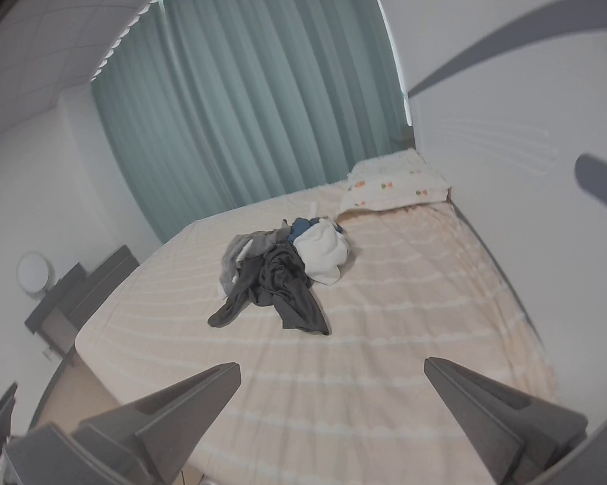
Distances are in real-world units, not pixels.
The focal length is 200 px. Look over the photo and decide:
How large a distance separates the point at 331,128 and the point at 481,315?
1578 millimetres

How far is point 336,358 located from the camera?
12.52 inches

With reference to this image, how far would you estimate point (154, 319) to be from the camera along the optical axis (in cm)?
65.5

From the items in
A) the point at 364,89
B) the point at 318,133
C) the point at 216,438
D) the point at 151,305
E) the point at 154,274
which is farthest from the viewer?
the point at 318,133

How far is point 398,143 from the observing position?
1282 millimetres

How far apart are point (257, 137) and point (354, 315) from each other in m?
1.725

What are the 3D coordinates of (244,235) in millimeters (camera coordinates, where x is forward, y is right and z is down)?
(708, -208, -25)

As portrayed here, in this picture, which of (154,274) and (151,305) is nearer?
(151,305)

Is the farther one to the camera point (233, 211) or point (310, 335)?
point (233, 211)

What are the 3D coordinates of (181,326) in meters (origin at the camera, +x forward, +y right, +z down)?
(0.562, -0.390, 0.252)

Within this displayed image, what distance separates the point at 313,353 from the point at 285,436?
0.500 feet

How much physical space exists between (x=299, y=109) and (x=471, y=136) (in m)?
1.415

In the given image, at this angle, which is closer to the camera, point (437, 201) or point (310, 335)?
point (310, 335)

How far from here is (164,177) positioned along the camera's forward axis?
85.33 inches

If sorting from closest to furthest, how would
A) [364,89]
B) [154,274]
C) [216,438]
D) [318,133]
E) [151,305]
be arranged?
1. [216,438]
2. [151,305]
3. [154,274]
4. [364,89]
5. [318,133]

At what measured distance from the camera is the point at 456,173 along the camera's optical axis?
492 mm

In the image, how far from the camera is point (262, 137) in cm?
164.5

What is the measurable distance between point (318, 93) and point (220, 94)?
86.0 cm

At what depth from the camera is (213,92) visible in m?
1.515

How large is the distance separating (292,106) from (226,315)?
1.568 meters

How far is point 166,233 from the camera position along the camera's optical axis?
2713mm

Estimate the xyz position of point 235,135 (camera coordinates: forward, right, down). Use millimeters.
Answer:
(1692, -611, -952)

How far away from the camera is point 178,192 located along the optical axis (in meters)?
2.229
